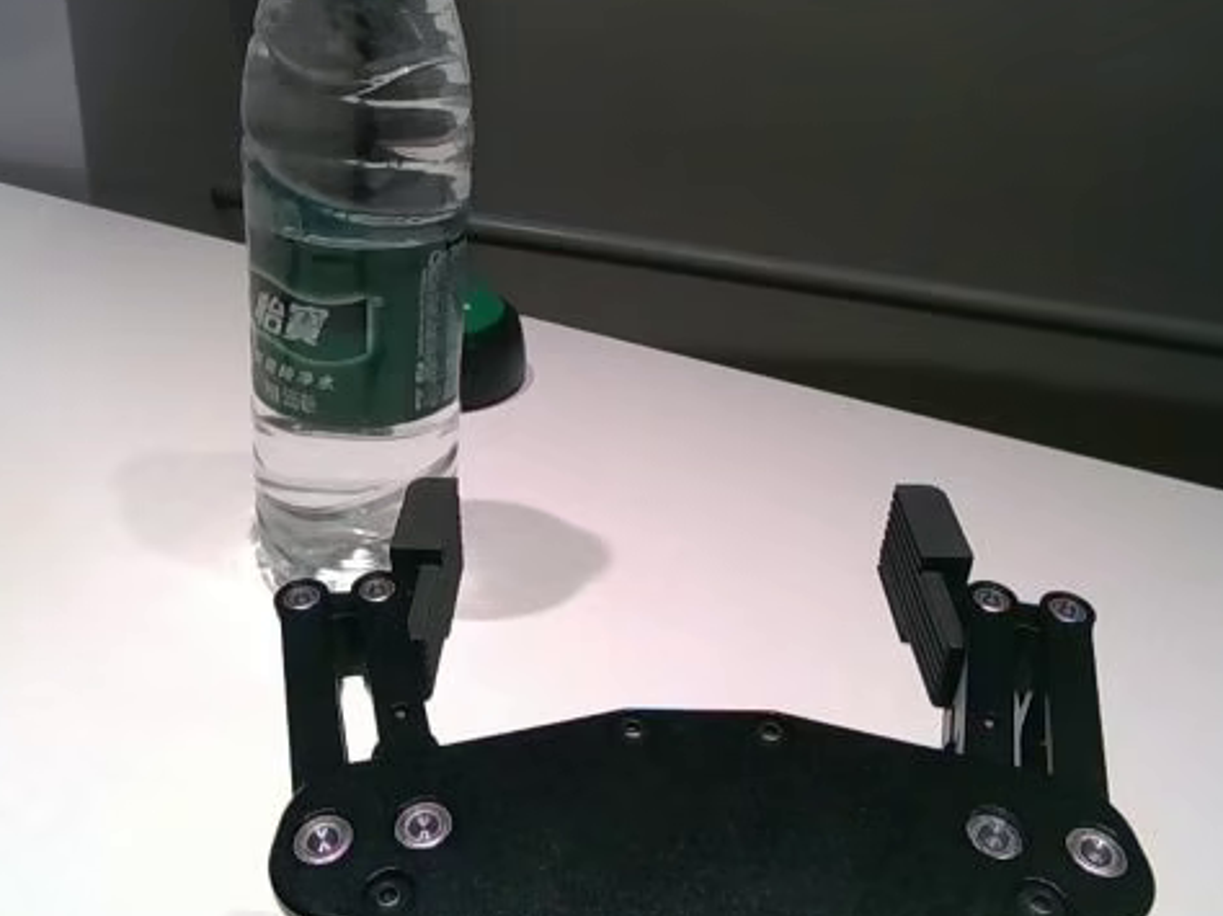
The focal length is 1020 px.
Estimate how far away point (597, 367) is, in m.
0.487
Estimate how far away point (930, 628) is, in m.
0.151
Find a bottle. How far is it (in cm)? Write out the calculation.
Position in the image: (357, 143)
Endpoints: (243, 184), (468, 184)
Size in the image = 468 - 243 = 225 px
Physical size ≈ 5.9 cm
Depth = focal length × physical size / size in the image = 1020 × 5.9 / 225 = 26.7 cm
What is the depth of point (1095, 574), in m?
0.373
